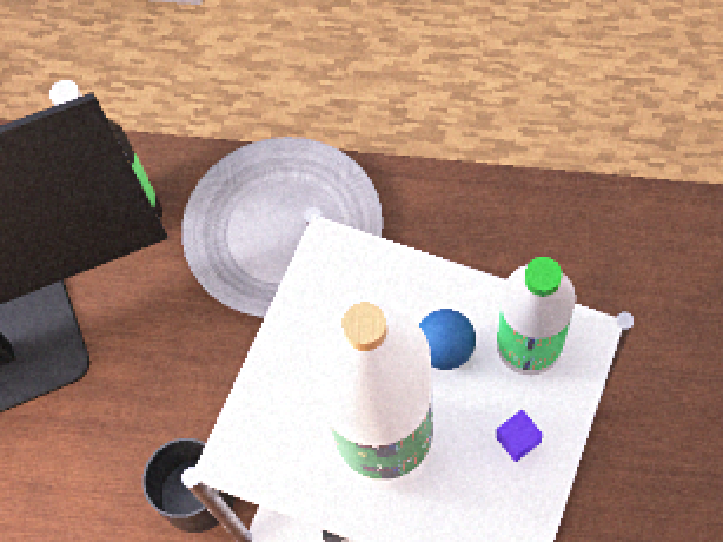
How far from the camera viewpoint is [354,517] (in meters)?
1.033

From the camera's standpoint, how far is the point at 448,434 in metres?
1.056

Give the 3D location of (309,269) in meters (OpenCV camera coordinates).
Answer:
(-0.050, -0.001, 1.131)

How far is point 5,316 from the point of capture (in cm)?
147.2

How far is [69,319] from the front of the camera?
1465mm

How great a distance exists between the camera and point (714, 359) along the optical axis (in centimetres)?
139.6

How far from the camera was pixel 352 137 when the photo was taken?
2.612 metres

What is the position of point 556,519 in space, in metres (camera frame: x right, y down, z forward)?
(0.174, 0.222, 1.019)

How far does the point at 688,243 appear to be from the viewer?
1.459 m

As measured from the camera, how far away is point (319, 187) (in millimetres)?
1521

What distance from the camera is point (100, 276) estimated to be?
149.6cm
